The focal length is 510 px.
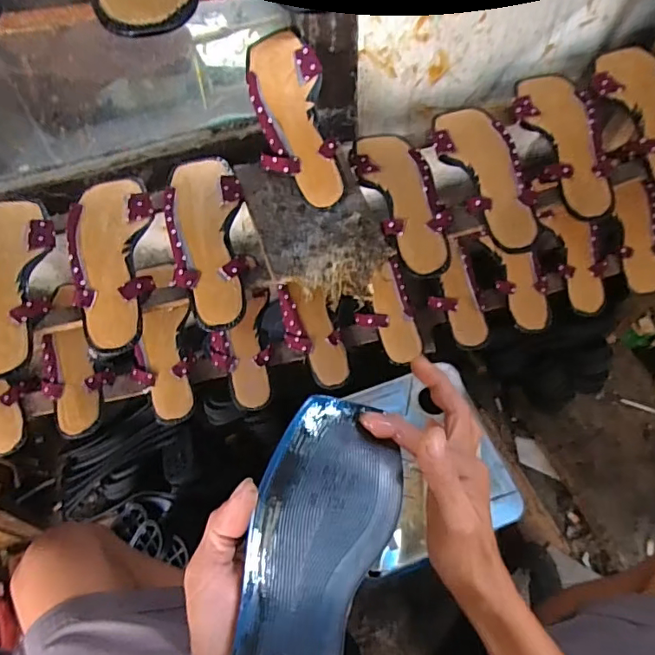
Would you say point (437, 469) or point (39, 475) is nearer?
point (437, 469)

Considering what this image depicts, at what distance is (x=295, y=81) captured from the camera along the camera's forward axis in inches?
24.67

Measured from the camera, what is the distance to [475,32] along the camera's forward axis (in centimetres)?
73.0

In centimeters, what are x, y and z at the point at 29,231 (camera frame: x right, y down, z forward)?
(-35.4, -11.4, 60.4)

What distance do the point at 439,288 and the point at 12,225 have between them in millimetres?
573

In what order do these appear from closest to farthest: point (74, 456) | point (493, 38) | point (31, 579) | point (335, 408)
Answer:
point (335, 408), point (31, 579), point (493, 38), point (74, 456)

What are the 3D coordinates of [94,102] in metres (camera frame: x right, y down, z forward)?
(-0.296, -0.287, 0.647)

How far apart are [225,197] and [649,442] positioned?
0.85 meters

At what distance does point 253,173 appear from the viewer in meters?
0.66

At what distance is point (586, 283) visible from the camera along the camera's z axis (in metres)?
0.80

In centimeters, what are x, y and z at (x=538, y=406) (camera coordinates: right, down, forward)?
(39.6, 14.9, 95.2)

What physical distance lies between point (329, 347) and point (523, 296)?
0.31 metres

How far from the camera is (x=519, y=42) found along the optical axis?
77.2 centimetres

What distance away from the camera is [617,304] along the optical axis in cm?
93.1

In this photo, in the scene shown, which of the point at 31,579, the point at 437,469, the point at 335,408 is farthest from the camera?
the point at 31,579

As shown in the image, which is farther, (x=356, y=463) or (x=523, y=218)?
(x=523, y=218)

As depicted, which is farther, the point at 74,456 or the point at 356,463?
the point at 74,456

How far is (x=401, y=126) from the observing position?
2.672 ft

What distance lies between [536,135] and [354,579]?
1.947ft

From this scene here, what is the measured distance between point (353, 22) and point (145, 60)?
26.6 centimetres

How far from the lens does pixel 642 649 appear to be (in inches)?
17.39

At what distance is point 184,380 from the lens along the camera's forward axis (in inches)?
27.97

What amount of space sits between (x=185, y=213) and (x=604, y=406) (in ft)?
2.70
